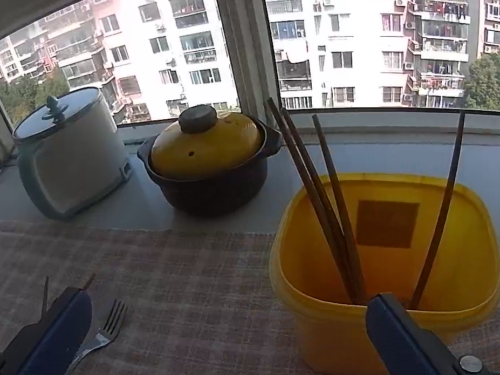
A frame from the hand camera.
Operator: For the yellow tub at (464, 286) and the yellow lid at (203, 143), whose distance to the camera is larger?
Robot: yellow lid
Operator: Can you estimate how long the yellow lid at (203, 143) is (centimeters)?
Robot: 14.2
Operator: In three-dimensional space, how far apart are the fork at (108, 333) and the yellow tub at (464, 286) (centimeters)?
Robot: 34.1
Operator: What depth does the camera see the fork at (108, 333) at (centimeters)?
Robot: 32.5
